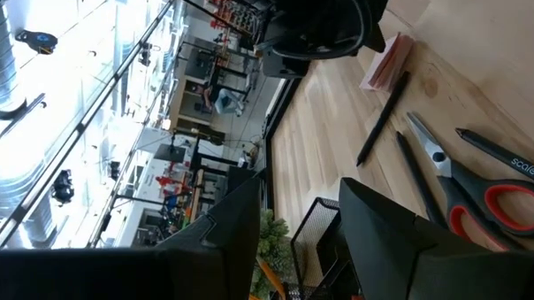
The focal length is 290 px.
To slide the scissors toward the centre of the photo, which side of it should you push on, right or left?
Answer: right
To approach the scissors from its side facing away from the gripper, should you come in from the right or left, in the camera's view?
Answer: right
